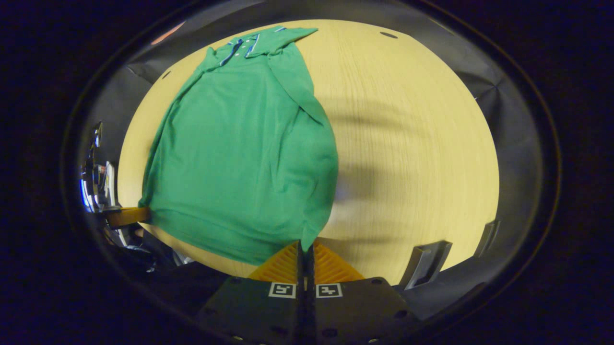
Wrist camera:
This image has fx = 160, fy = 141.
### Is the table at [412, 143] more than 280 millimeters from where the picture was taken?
No.

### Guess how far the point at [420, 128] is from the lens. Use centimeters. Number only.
13.9

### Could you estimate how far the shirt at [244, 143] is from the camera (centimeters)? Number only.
15.1

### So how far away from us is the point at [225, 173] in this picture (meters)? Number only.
0.149

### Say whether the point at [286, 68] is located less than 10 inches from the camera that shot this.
Yes.

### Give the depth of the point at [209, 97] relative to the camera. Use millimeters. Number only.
167

